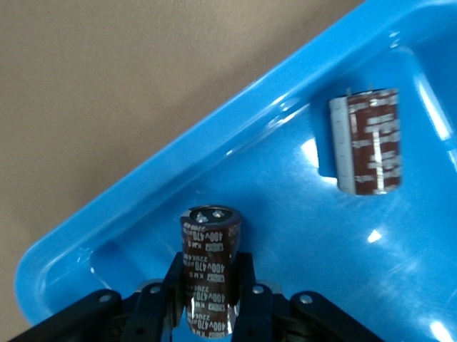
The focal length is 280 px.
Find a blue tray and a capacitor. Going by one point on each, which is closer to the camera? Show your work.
Blue tray: pixel (378, 254), depth ≈ 16.4 cm
Capacitor: pixel (210, 234), depth ≈ 12.7 cm
Comparison: 12.7 < 16.4
Closer: capacitor
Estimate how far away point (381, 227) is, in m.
0.160
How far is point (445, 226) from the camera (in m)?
0.160
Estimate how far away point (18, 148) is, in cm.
15.0
